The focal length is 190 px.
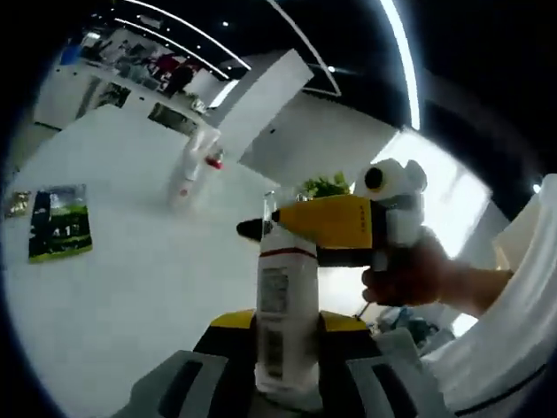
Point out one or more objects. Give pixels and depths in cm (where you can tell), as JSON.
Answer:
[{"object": "small foil sachet", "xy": [17, 203]}, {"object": "white table", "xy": [130, 289]}, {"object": "white bottle", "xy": [285, 289], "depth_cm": 8.2}, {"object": "green printed packet", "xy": [58, 222]}, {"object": "clear cap", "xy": [269, 206]}]

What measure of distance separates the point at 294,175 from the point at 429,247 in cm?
298.7

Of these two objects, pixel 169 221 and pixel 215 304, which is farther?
pixel 169 221

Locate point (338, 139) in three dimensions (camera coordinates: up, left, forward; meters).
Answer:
(1.149, -0.958, 2.799)

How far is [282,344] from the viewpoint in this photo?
7.1 cm

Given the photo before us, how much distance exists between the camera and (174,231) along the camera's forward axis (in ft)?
1.002

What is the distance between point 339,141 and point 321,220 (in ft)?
10.075

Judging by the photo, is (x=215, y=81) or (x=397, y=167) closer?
(x=397, y=167)

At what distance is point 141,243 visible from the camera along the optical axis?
0.745 ft

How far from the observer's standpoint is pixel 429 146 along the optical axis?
1988 mm

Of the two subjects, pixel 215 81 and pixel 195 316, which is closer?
pixel 195 316

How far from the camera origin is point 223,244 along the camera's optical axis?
38.0 cm

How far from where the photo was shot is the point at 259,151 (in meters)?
3.558

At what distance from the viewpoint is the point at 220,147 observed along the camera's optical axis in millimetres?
366

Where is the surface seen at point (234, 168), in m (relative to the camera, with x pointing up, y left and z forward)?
(0.232, 0.253, 1.038)

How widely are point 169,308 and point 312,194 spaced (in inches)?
43.67

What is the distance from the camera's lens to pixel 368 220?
0.295 feet

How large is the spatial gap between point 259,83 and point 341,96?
1.614 meters
